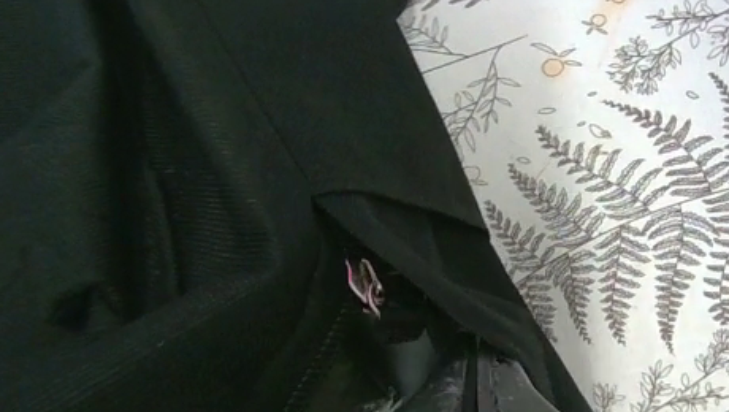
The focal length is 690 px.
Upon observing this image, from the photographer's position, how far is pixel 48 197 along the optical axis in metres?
0.156

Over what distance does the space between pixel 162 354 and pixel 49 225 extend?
0.144ft

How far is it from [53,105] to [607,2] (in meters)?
0.212

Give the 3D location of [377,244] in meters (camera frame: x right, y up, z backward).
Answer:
(0.003, -0.009, -0.153)

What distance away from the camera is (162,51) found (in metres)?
0.167

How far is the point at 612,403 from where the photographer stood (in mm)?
239

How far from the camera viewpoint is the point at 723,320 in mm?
235

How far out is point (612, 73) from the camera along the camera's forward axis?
27.1cm

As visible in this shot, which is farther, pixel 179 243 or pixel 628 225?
pixel 628 225

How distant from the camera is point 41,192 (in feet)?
0.517

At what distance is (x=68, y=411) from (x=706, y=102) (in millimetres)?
241

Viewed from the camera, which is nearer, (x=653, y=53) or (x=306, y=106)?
(x=306, y=106)

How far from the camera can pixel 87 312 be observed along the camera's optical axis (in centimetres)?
14.7

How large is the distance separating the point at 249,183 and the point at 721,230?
185 millimetres

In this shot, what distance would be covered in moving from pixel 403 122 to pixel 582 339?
11.9cm

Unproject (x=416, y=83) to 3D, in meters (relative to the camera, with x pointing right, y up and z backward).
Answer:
(0.015, 0.035, -0.199)

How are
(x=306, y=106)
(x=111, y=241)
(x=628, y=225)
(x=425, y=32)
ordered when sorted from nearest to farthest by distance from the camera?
(x=111, y=241)
(x=306, y=106)
(x=628, y=225)
(x=425, y=32)

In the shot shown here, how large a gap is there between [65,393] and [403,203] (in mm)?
82

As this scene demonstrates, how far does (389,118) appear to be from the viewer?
0.184 meters

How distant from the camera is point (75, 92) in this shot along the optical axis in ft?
0.548

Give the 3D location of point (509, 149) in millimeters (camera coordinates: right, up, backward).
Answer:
(59, 23, -276)

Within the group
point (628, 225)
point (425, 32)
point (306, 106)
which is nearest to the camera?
point (306, 106)

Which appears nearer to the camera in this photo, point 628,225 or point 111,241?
point 111,241
